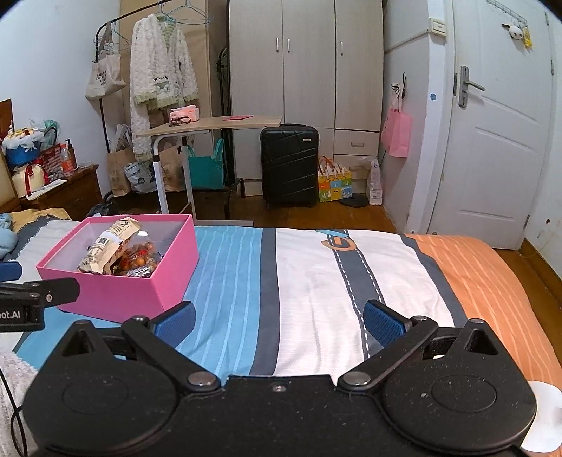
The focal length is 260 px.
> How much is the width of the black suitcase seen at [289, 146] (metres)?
0.335
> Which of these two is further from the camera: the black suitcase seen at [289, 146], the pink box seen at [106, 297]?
black suitcase
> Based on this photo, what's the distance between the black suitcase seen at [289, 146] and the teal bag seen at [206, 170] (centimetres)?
51.5
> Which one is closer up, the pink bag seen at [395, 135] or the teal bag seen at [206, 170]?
pink bag
